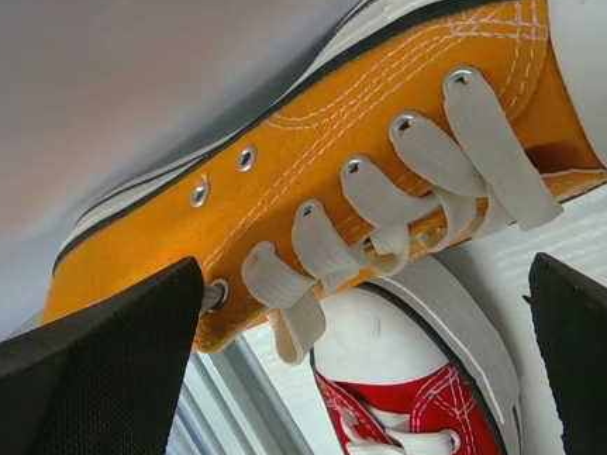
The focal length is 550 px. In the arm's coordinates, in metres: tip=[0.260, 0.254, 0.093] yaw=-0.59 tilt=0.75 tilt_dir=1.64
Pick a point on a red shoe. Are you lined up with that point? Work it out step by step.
Red shoe: pixel (417, 379)
Where the gripper would land if it went straight down: (360, 267)
Gap right in the picture ≈ -0.002 m
Gap up in the picture ≈ -0.062 m
Picture right, in the arm's axes = (cos(yaw), sin(yaw)) = (cos(-0.59), sin(-0.59)) = (0.831, -0.556)
Picture up, in the arm's axes = (-sin(yaw), cos(yaw)) = (0.556, 0.831)
Move = gap right × picture right + gap up × picture up = -0.002 × (0.831, -0.556) + (-0.062) × (0.556, 0.831) = (-0.036, -0.050) m
New position = tip + move = (0.260, 0.254) + (-0.036, -0.050) = (0.224, 0.204) m
Distance to move = √((-0.036)² + (-0.050)²) = 0.062 m
Lined up (within 0.02 m)? 0.062 ≥ 0.02, so no
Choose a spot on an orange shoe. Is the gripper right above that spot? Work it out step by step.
Orange shoe: pixel (535, 54)
Where the gripper would land if it went straight down: (360, 267)
Gap right in the picture ≈ 0.039 m
Gap up in the picture ≈ 0.056 m
Picture right, in the arm's axes = (cos(yaw), sin(yaw)) = (cos(-0.59), sin(-0.59)) = (0.831, -0.556)
Picture up, in the arm's axes = (-sin(yaw), cos(yaw)) = (0.556, 0.831)
Move = gap right × picture right + gap up × picture up = 0.039 × (0.831, -0.556) + 0.056 × (0.556, 0.831) = (0.064, 0.025) m
New position = tip + move = (0.260, 0.254) + (0.064, 0.025) = (0.324, 0.279) m
Distance to move = √(0.064² + 0.025²) = 0.069 m
Lined up (within 0.02 m)? 0.069 ≥ 0.02, so no
